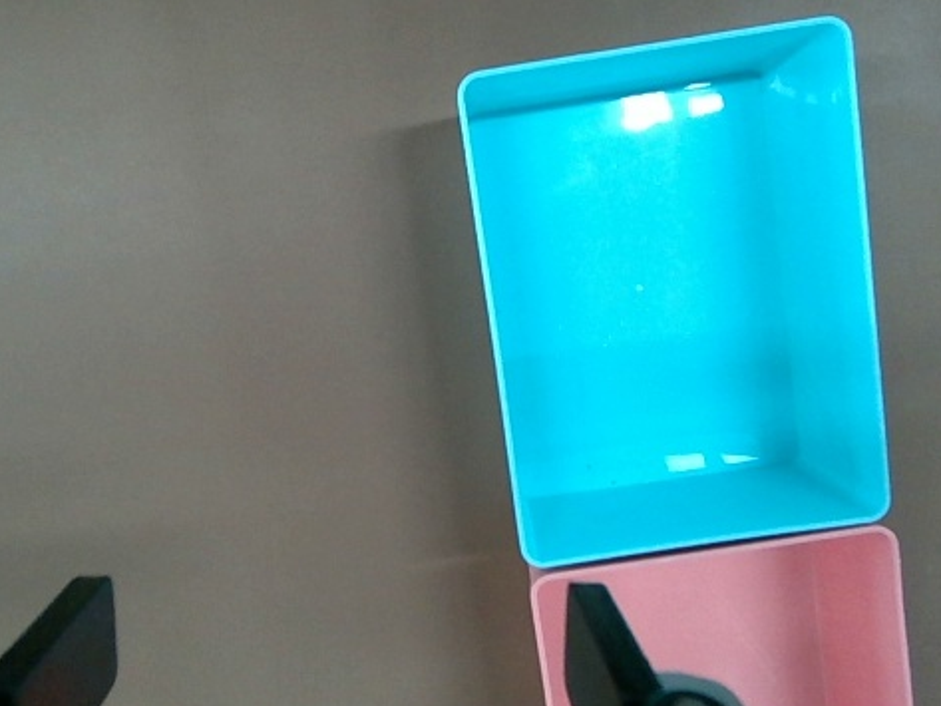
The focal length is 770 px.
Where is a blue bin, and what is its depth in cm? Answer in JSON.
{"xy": [669, 201], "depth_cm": 57.0}
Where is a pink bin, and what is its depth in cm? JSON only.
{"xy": [794, 623], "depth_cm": 59.9}
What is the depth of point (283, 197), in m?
0.578
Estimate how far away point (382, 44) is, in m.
0.565
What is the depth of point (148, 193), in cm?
58.0
